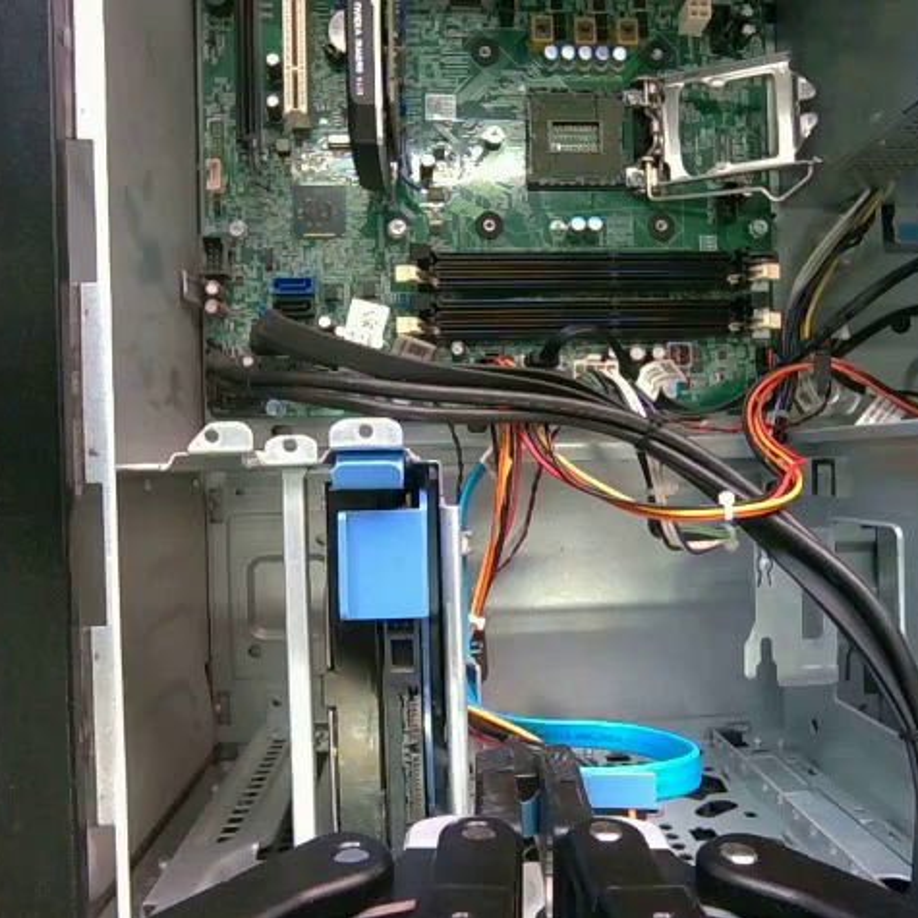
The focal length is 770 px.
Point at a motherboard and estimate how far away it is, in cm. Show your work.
Position in the image: (497, 230)
Opposite edges: (201, 203), (770, 203)
Size in pixels = 770 - 201 = 569 px
True size ≈ 24.3 cm
Depth = focal length × true size / size in pixels = 770 × 24.3 / 569 = 32.9 cm
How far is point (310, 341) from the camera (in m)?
0.253
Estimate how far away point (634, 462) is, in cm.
34.7
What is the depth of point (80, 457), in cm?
16.7
